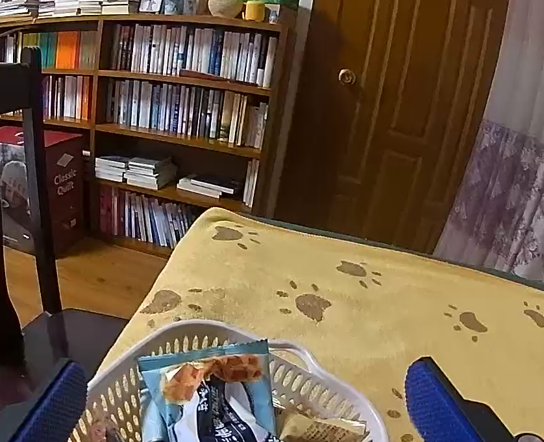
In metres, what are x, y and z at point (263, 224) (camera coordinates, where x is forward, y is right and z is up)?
(0.568, -0.011, -0.005)

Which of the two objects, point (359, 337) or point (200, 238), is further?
point (200, 238)

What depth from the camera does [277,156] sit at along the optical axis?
177.8cm

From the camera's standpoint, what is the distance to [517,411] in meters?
0.330

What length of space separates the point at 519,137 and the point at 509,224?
32.5 centimetres

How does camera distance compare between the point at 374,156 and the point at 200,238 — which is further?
the point at 374,156

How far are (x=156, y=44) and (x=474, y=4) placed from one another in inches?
55.50

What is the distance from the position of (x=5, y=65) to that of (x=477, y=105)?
173.2 centimetres

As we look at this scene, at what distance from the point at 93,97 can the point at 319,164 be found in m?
1.090

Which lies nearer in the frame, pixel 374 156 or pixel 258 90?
pixel 258 90

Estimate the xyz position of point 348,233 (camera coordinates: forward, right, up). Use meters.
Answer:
(1.902, 0.367, -0.056)

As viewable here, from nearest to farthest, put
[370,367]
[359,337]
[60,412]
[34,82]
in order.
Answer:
[60,412]
[370,367]
[359,337]
[34,82]

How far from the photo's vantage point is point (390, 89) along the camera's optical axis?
5.357 ft

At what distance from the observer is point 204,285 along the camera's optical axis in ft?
1.345

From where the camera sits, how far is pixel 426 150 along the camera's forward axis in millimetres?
1694

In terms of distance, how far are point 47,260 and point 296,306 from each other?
0.574 meters

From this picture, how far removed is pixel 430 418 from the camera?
0.298 feet

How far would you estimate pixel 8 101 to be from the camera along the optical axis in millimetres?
558

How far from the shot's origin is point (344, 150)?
176.9 cm

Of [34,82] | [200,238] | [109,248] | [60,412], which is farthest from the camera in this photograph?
[109,248]

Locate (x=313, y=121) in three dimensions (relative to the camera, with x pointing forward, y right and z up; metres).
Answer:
(1.748, 0.186, 0.444)

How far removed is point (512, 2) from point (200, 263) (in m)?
1.549

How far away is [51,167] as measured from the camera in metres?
1.524
